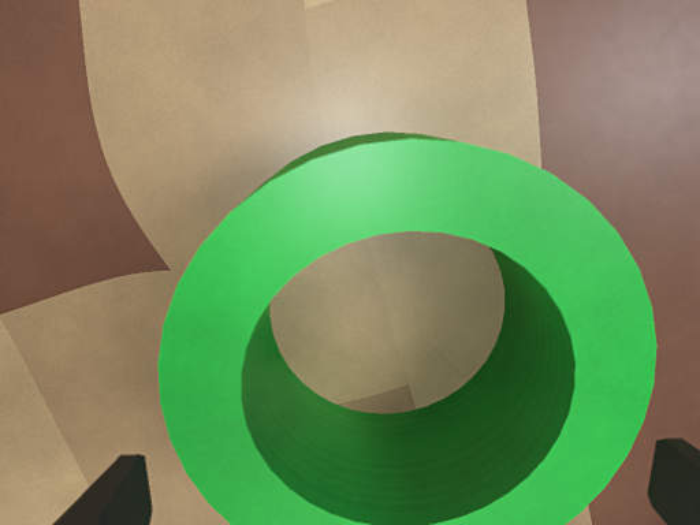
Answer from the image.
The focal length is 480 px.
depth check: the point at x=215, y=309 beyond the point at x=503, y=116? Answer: No
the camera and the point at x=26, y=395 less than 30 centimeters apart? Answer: Yes
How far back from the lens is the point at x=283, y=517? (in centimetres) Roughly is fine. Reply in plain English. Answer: Roughly 12 centimeters.
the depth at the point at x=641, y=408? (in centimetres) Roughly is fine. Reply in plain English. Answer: Looks like 11 centimeters.
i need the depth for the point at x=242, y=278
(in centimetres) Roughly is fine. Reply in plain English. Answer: It's about 10 centimeters away.
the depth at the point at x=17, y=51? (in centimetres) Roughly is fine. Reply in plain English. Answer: Estimated at 13 centimeters.
